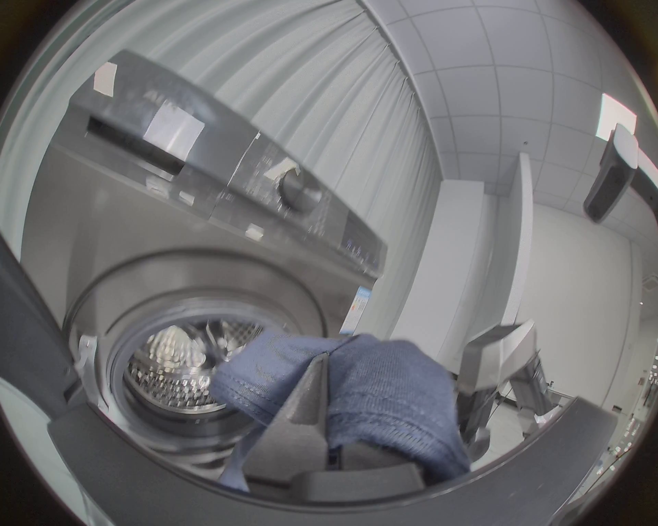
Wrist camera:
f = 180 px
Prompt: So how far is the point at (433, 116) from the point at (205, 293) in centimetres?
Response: 272.9 centimetres.

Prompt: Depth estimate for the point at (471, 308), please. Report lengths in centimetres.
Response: 192.8 centimetres.

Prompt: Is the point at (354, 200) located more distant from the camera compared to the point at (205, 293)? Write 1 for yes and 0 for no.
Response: 1

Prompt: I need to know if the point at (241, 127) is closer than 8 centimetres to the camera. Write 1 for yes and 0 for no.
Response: 0

